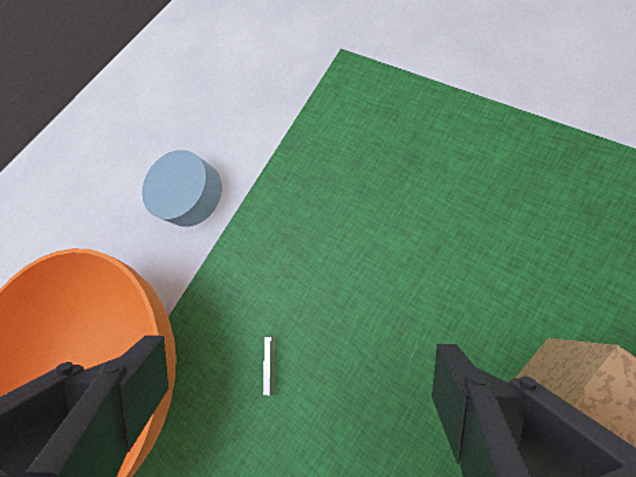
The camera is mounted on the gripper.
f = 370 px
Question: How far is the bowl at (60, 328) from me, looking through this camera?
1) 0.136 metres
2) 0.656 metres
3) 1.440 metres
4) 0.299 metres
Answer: 4)

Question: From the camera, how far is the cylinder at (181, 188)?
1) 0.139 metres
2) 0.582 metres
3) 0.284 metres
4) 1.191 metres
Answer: 3)

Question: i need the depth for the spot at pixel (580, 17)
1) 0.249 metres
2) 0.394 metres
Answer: 1)

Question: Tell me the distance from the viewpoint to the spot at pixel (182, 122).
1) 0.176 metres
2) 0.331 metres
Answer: 2)

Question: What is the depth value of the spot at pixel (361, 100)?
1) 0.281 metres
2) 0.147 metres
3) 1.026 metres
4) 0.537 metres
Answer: 1)

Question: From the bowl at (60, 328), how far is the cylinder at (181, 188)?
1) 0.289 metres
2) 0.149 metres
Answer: 2)

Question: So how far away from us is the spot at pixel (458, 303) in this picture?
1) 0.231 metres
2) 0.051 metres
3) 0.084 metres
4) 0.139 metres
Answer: 1)

